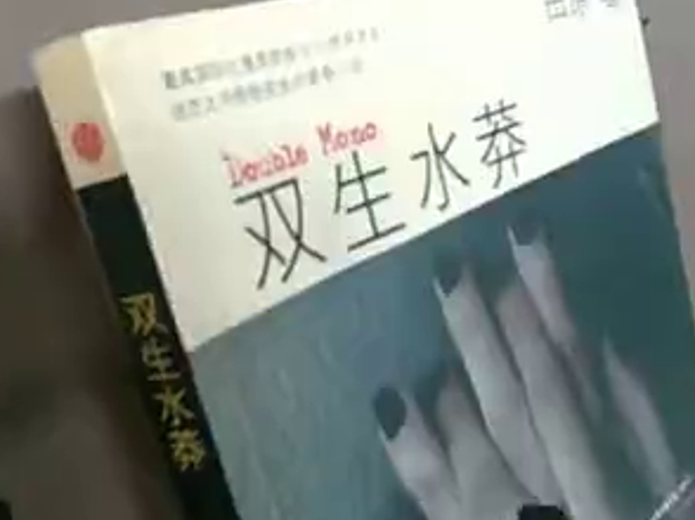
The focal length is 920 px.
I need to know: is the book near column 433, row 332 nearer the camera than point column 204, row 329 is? No.
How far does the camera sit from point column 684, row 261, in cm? It's 28.1 centimeters away.
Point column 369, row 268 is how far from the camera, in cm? Approximately 17.1 centimeters.
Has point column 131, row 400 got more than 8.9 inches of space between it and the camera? No.
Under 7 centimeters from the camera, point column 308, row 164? No.
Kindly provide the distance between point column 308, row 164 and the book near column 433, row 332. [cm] I'd say 4.4 centimeters.
